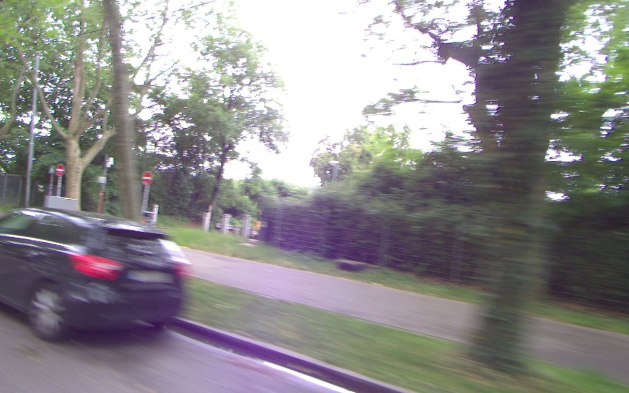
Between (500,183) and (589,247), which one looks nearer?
(500,183)

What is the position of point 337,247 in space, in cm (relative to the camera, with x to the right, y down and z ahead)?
(88, 197, 1679)

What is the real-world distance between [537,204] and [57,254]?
5.56 m

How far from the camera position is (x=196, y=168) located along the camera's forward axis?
32.6m

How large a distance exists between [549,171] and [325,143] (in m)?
47.6

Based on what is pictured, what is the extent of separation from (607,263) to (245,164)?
2411cm

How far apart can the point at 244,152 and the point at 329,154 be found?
17.7m

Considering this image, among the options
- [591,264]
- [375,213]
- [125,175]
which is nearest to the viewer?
[125,175]

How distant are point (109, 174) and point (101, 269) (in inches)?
903

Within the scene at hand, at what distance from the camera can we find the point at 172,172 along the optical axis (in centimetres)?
3004

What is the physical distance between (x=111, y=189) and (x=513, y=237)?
957 inches

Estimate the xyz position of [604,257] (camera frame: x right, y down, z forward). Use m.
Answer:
(8.29, 1.71, 12.50)

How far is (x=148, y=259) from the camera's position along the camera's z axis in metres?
4.76

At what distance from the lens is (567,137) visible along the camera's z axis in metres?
4.92

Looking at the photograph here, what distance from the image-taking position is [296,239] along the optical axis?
17463 mm

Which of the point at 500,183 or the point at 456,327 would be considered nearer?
the point at 500,183

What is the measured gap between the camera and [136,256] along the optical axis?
4699 millimetres

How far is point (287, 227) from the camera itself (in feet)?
57.7

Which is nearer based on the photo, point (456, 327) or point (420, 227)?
point (456, 327)

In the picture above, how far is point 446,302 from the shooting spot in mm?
10535

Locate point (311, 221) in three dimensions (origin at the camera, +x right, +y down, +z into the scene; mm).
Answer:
(-141, 991, 16808)

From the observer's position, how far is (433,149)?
1800cm

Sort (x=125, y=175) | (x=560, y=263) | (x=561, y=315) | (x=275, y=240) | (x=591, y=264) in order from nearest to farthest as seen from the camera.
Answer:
1. (x=125, y=175)
2. (x=561, y=315)
3. (x=591, y=264)
4. (x=560, y=263)
5. (x=275, y=240)
